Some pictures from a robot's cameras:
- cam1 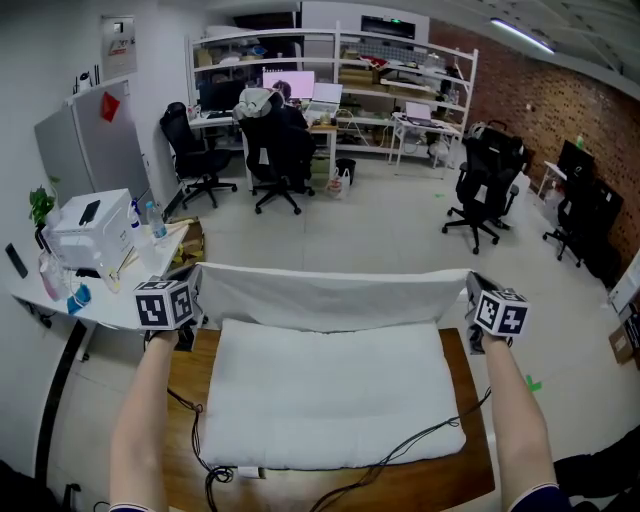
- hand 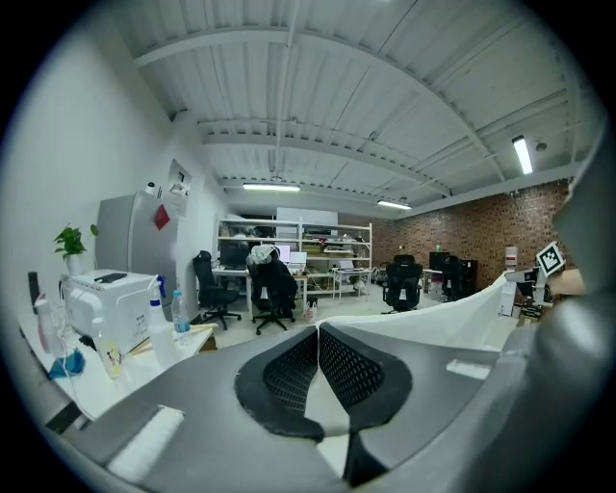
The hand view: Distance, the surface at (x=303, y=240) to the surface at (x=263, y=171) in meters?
1.80 meters
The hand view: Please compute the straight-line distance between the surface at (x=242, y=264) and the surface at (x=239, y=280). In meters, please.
0.50 meters
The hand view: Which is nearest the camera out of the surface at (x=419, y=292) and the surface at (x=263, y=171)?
The surface at (x=419, y=292)
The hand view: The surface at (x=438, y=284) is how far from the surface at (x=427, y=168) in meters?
2.68 meters
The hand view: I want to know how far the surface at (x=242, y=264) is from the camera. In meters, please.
2.86 meters
